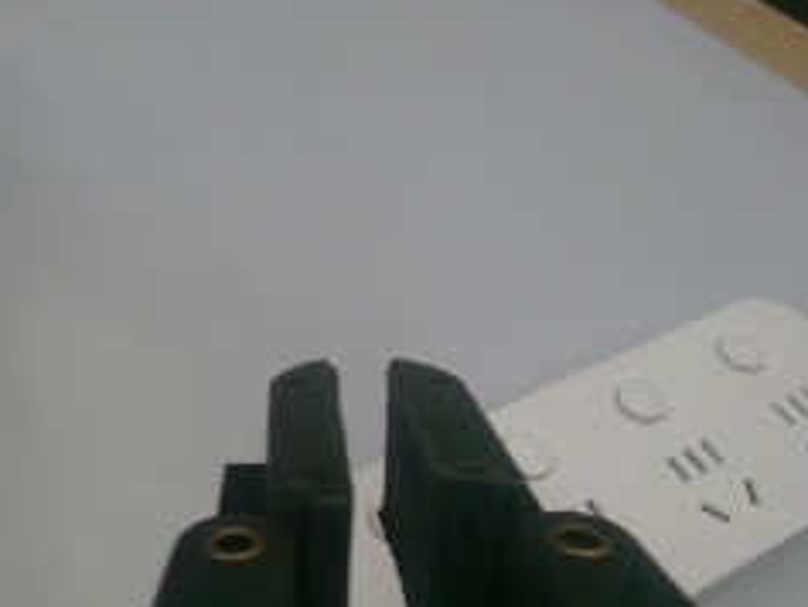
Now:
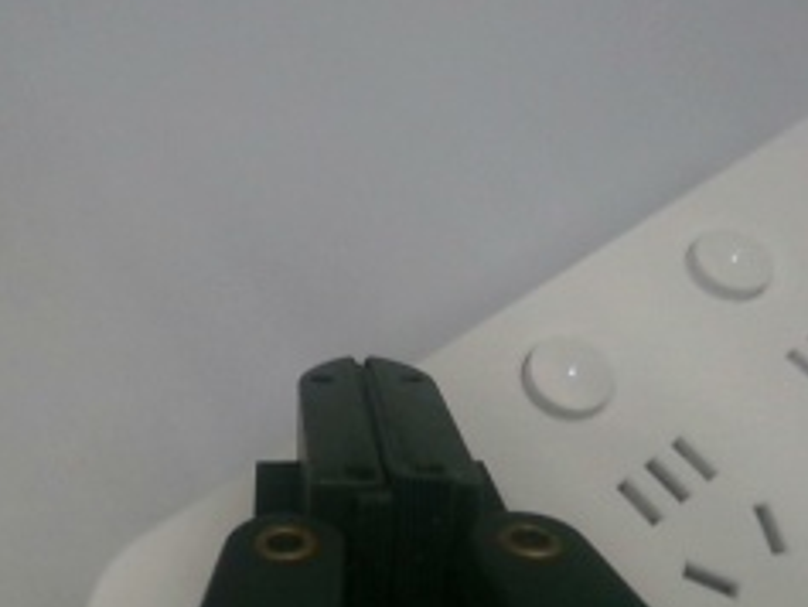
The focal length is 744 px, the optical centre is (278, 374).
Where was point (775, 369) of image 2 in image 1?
[658, 467]
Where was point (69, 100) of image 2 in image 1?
[220, 237]
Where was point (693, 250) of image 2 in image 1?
[619, 388]
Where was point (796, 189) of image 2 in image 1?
[693, 358]
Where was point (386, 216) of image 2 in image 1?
[429, 342]
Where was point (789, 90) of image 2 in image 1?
[726, 287]
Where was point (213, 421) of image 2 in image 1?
hidden
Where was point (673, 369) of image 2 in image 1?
[593, 459]
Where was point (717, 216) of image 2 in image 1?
[639, 370]
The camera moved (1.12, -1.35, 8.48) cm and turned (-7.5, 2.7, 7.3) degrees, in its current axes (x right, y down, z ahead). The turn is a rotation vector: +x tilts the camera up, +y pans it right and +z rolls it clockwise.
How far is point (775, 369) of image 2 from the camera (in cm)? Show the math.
Same point in image 1: (658, 467)
Lens distortion: small
Corrected for the turn = (658, 467) rotated by (7.5, -2.7, -7.3) degrees = (616, 323)
Shift in x = 616 - 775 = -159 px
Pixels from centre = 616 - 278 = 338 px
Depth = (focal length * move right - pixels from centre * move ahead) / shift = (744 * 1.12 - 338 * 8.48) / (-159) = (833.28 - 2866.24) / (-159) = -2032.96 / (-159) = 12.8 cm
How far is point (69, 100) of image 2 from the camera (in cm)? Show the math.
Same point in image 1: (220, 237)
Lens distortion: small
Corrected for the turn = (220, 237) rotated by (7.5, -2.7, -7.3) degrees = (158, 144)
Shift in x = 158 - 69 = 89 px
Pixels from centre = 158 - 278 = -120 px
Depth = (focal length * move right - pixels from centre * move ahead) / shift = (744 * 1.12 - (-120) * 8.48) / 89 = (833.28 - (-1017.6)) / 89 = 1850.88 / 89 = 20.8 cm
